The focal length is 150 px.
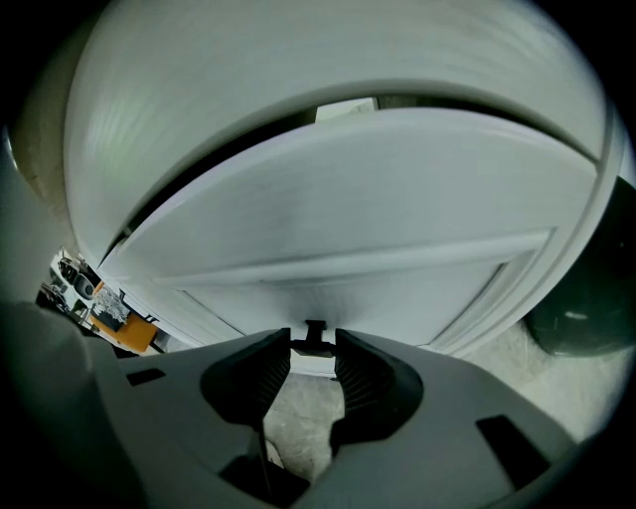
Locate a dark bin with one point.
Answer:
[580, 308]

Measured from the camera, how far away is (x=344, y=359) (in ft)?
0.310

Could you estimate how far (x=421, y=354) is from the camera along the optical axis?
5.9cm

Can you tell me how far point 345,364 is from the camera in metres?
0.093
